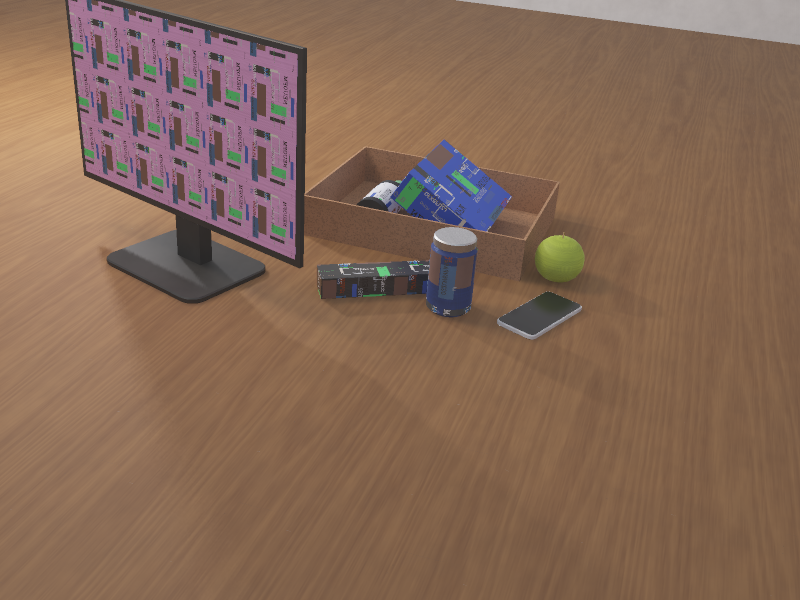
- quick check: point 305,68 or the box seen at 451,191 closer to cam? Reply in plain English.
- Depth-wise, of point 305,68 and the box seen at 451,191, the nearer is point 305,68.
- Depth reading at the phone seen at 539,315? Reply in plain English.
- The depth of the phone seen at 539,315 is 1.37 m.
- point 146,197 further from lens than point 509,215
(Y/N)
- N
- Tell which is farther away: point 474,158 or the jar seen at 451,272. Reply in plain English.
- Of point 474,158 and the jar seen at 451,272, the more distant from the viewpoint is point 474,158.
- What is the depth value of point 180,211? Reply in plain English.
- The distance between the camera and point 180,211 comes out to 1.40 m.
